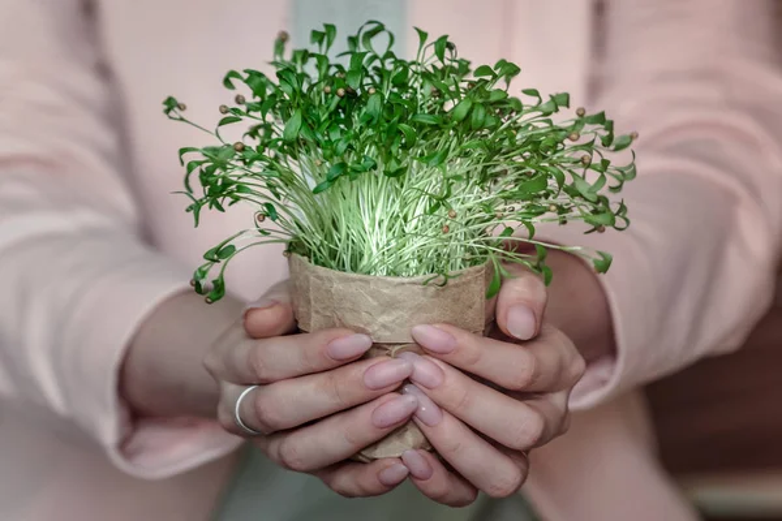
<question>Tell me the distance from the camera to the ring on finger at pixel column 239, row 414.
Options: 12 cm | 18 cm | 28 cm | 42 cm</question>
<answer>42 cm</answer>
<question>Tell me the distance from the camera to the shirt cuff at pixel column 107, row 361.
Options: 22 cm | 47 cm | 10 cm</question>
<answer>47 cm</answer>
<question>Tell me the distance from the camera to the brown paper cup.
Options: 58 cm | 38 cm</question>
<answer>38 cm</answer>
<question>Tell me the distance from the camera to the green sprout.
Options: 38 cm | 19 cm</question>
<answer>38 cm</answer>
